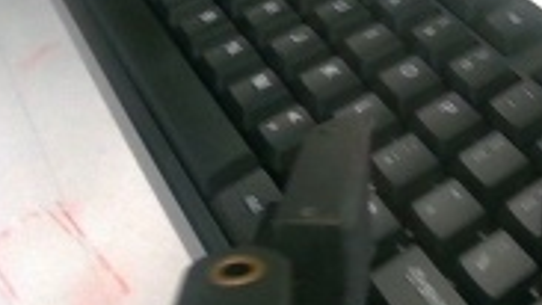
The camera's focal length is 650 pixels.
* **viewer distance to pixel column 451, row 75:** 183 mm
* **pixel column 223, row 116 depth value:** 193 mm
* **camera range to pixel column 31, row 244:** 202 mm
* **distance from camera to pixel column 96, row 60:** 228 mm
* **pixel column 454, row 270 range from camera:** 148 mm
